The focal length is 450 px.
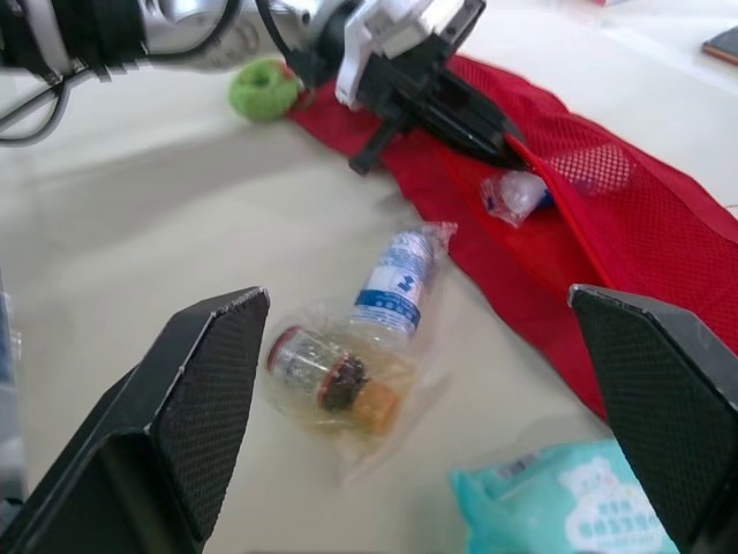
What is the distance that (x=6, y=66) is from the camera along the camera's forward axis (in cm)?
25.9

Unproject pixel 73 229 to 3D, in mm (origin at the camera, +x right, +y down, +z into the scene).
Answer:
(-196, -32, 292)

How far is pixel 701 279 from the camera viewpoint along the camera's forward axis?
0.24 metres

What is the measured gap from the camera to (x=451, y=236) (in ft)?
0.90

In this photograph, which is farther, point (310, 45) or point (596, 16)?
point (596, 16)

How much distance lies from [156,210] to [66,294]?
0.08 meters

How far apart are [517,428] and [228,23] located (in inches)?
11.37

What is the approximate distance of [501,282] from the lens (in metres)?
0.26

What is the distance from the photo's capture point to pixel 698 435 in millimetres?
63

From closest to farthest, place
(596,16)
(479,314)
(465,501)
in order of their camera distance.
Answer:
1. (465,501)
2. (479,314)
3. (596,16)

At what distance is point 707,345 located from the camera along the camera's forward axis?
0.221ft

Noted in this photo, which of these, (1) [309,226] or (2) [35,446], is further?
(1) [309,226]

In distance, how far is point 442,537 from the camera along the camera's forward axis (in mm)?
177

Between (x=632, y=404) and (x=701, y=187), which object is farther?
(x=701, y=187)

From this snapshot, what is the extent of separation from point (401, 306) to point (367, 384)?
0.04m

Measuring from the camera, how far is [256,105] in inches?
13.66

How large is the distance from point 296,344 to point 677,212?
0.24 meters

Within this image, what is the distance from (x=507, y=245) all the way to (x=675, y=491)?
0.21m

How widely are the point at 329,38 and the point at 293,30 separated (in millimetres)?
26

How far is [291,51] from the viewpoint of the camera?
0.995 feet

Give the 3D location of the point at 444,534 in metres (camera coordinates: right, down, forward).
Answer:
(0.029, 0.103, 0.178)

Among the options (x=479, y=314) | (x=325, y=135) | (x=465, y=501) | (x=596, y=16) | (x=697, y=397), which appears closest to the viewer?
(x=697, y=397)

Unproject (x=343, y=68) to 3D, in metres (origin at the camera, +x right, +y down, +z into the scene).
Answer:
(-0.017, -0.128, 0.273)
